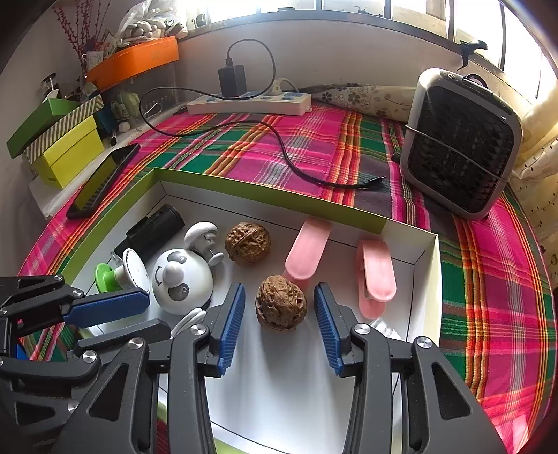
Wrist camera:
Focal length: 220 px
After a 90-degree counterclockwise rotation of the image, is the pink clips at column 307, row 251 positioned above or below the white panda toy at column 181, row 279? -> Above
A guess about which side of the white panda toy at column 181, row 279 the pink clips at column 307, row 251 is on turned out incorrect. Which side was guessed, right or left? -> Left
